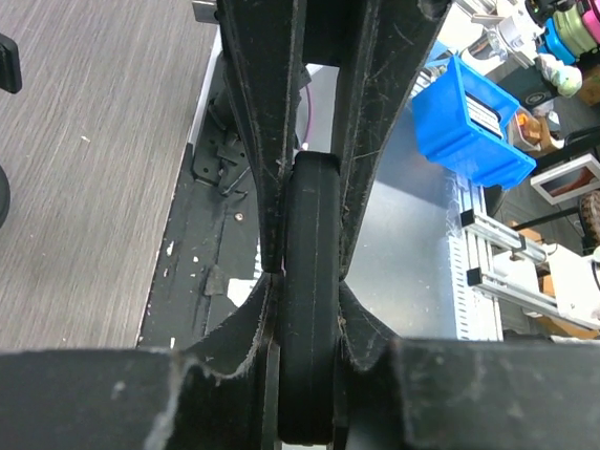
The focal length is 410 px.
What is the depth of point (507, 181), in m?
0.809
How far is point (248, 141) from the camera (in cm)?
11.1
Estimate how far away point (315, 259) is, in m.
0.095
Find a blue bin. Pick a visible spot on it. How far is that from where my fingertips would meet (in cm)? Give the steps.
Where the fingertips would meet: pixel (303, 275), depth ~ 14.9 cm
Blue bin: pixel (454, 143), depth ~ 69.5 cm
Ahead = object depth - fingertip depth = 69.5 - 14.9 = 54.6 cm
Right of the fingertips ~ 24.4 cm
Down from the fingertips ~ -15.6 cm
Total distance = sqrt(ahead**2 + right**2 + down**2) = sqrt(54.6**2 + 24.4**2 + (-15.6)**2) = 61.8 cm
